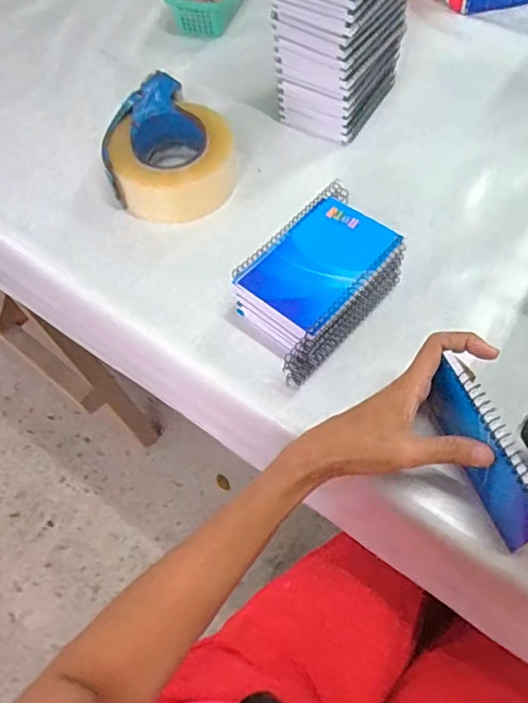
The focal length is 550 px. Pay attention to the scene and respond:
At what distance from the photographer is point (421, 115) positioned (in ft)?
2.029

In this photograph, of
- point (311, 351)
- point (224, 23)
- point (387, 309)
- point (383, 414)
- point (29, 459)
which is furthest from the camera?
point (29, 459)

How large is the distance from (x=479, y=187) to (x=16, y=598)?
1.094 metres

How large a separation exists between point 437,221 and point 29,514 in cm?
102.6

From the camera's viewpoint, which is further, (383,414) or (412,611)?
(412,611)

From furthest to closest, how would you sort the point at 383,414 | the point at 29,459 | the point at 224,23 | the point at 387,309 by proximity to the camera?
the point at 29,459 → the point at 224,23 → the point at 387,309 → the point at 383,414

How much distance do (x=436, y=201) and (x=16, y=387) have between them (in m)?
1.091

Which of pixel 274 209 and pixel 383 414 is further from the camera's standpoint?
pixel 274 209

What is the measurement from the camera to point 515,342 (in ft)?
1.563

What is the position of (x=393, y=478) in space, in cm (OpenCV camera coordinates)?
(10.0, 9.9, 42.5)

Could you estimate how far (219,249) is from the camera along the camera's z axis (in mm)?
541

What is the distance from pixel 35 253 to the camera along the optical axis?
21.51 inches

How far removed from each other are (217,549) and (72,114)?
51.2 cm

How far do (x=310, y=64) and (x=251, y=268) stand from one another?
0.811 ft

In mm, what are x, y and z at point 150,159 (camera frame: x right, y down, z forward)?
(-119, -202, 575)

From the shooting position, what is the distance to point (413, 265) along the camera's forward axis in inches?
20.52

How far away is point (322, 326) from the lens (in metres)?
0.435

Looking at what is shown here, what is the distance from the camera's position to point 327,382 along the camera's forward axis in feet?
1.521

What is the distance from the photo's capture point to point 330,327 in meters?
0.445

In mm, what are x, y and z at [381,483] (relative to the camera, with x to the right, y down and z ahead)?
(92, 103, 426)

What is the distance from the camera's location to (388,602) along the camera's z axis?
0.555m

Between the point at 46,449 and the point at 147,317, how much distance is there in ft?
2.786

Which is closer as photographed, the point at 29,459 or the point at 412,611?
the point at 412,611
